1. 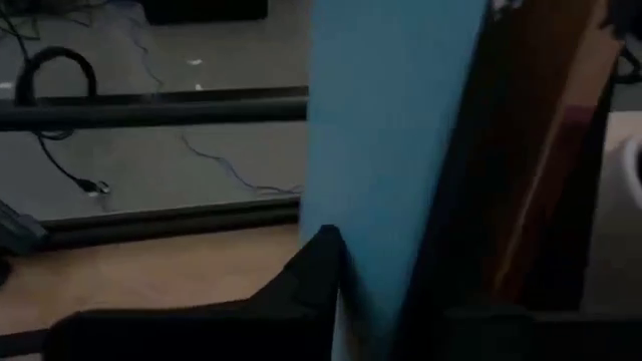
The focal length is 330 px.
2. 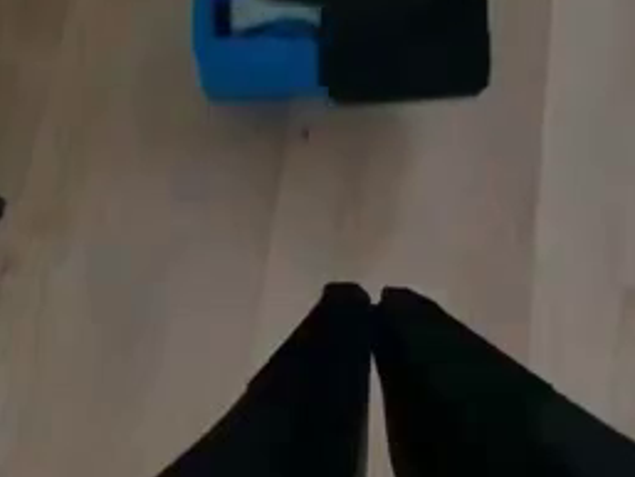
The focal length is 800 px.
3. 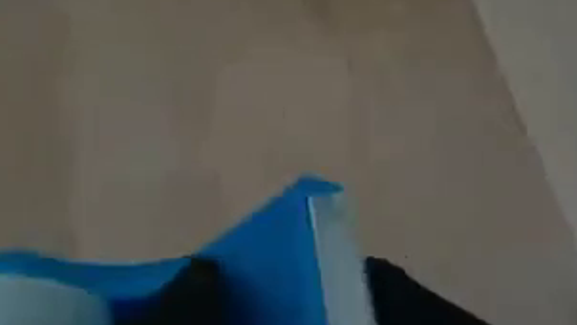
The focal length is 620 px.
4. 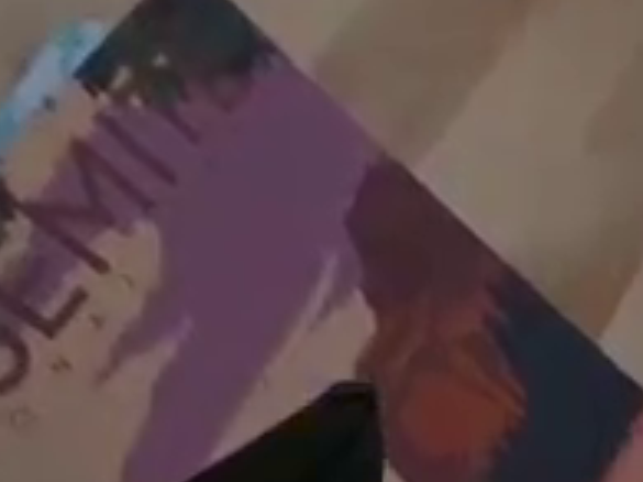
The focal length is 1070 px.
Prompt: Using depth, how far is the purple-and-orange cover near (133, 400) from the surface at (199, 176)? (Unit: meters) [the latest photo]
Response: 0.051 m

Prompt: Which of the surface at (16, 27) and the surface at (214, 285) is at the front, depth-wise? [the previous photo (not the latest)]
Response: The surface at (214, 285)

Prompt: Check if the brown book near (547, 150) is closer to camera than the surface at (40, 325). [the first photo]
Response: Yes

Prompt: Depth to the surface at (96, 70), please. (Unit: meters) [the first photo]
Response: 1.398 m

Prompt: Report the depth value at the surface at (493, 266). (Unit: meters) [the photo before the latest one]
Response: 0.154 m

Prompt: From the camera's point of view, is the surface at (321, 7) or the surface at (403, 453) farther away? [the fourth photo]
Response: The surface at (321, 7)

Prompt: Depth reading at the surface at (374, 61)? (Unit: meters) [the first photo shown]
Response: 0.080 m

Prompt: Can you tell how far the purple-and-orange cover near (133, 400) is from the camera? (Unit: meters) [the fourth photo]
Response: 0.237 m

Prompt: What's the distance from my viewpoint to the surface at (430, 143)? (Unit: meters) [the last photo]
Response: 0.324 m

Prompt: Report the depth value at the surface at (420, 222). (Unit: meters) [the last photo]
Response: 0.275 m

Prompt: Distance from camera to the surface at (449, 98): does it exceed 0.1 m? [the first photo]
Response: No

